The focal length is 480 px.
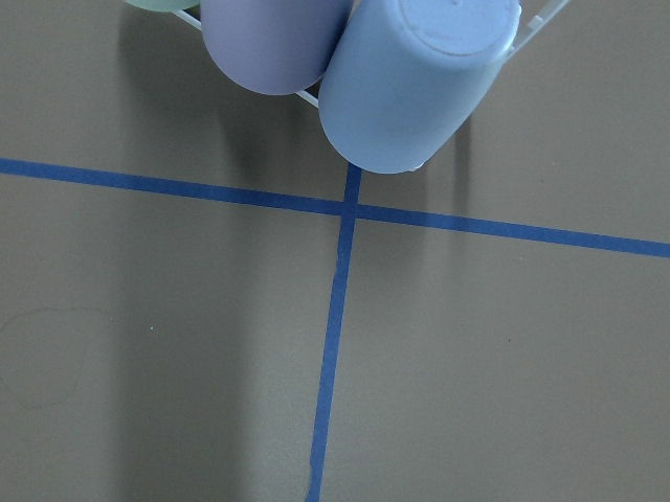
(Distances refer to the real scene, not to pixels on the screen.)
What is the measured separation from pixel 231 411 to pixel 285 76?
8.80 inches

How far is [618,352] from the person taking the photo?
1.130 ft

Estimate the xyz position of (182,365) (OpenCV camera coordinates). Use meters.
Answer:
(-0.105, 0.080, 0.332)

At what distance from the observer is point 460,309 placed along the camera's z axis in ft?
1.11

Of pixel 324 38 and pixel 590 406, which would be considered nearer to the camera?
pixel 324 38

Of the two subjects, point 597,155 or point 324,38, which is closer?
point 324,38

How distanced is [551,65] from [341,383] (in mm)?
265

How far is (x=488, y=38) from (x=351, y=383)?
0.785ft

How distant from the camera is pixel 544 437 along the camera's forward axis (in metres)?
0.34

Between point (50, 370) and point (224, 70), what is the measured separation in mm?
234

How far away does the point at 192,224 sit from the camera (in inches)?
12.96

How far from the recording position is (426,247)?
336 mm

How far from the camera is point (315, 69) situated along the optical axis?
0.828ft

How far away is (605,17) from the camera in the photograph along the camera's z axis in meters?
0.34

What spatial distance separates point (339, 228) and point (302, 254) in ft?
0.10

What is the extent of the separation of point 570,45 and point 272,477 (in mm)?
366

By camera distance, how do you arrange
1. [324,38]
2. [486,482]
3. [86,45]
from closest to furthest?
[324,38], [86,45], [486,482]

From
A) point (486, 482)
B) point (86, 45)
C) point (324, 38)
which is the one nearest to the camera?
point (324, 38)

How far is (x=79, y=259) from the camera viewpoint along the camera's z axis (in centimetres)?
32.7

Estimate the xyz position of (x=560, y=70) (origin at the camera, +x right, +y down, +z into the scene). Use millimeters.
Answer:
(157, -125, 336)

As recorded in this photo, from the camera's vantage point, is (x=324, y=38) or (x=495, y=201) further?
(x=495, y=201)

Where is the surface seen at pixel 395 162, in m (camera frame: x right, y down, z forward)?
(0.031, -0.045, 0.250)

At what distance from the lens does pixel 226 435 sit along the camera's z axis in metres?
0.34
